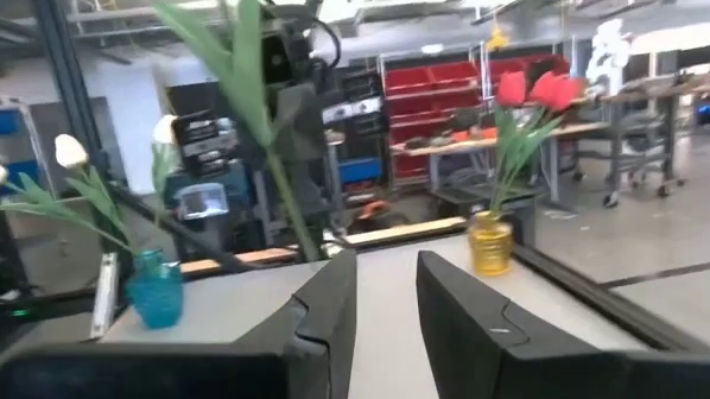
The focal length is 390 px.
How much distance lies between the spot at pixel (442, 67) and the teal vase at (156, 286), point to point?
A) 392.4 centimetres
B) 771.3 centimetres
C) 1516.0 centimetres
A
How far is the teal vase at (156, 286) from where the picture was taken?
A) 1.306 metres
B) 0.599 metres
B
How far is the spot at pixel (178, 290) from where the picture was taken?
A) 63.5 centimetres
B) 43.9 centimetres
A
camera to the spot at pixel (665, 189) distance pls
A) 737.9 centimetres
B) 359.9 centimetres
B
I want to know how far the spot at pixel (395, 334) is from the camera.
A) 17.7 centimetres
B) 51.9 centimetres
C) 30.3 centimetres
B
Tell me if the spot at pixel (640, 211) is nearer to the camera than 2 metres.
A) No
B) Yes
A
